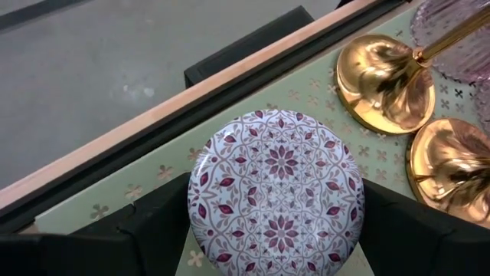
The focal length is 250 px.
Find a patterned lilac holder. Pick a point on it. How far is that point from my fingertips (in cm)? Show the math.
Where the fingertips would meet: at (270, 183), depth: about 11.0 cm
Patterned lilac holder: at (276, 199), depth: about 8.0 cm
Forward = object depth - fingertip depth = 8.0 - 11.0 = -3.0 cm
Right of the fingertips: about -0.1 cm
Down from the fingertips: about 0.0 cm
Straight-line distance = sqrt(forward^2 + right^2 + down^2) = sqrt((-3.0)^2 + (-0.1)^2 + 0.0^2) = 3.0 cm
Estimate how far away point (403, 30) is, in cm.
16.6
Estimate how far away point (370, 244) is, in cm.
8.3
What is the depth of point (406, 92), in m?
0.141
